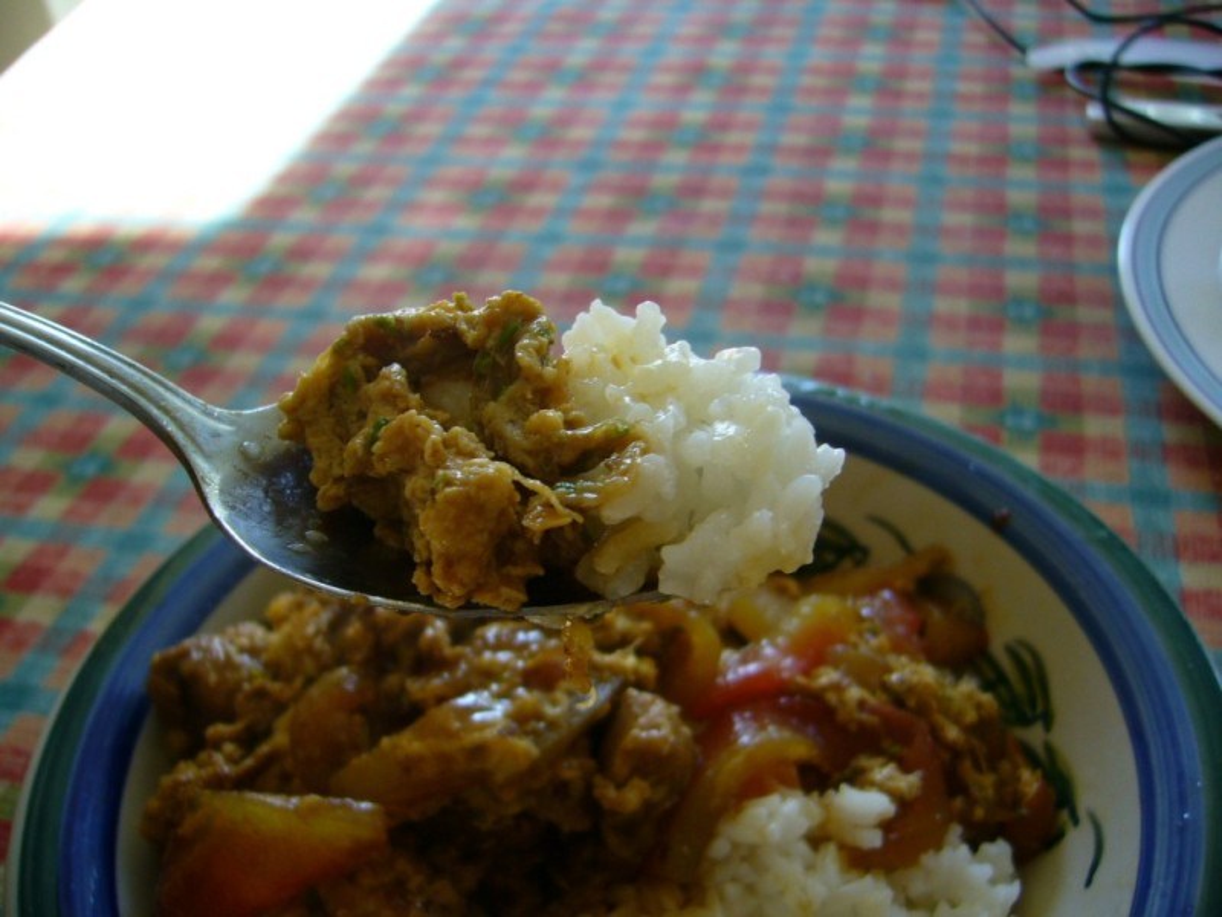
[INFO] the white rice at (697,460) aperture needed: 3 cm
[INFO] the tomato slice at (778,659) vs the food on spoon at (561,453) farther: The tomato slice
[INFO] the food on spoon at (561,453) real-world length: 6 cm
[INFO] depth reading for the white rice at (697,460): 20 cm
